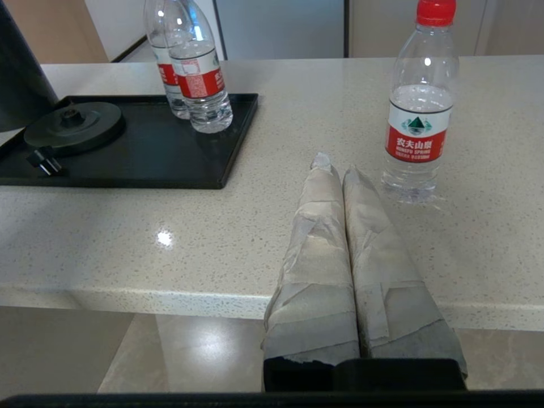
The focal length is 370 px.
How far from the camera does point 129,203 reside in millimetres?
463

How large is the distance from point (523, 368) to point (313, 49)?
156.0 cm

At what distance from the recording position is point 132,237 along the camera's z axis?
41.7 centimetres

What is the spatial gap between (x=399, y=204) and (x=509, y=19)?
1489mm

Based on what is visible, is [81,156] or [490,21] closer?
[81,156]

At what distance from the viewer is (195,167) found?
0.50 metres

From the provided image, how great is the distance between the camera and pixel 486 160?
1.463 ft

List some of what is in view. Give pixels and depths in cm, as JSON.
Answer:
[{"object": "lone bottle", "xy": [420, 107], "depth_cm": 32.5}]

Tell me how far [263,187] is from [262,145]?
9.5 cm

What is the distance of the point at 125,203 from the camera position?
46.2cm

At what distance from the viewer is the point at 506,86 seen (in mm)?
578

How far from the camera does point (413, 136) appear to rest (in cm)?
34.3

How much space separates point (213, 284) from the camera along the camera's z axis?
355 mm

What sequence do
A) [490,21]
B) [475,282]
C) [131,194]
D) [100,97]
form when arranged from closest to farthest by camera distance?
[475,282] → [131,194] → [100,97] → [490,21]

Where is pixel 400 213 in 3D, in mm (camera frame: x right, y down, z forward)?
(144, 11, 395)

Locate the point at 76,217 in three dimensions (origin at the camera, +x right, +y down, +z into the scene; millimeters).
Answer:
(-229, 17, 453)

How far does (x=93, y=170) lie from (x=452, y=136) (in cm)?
49.9

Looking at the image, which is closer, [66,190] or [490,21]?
[66,190]
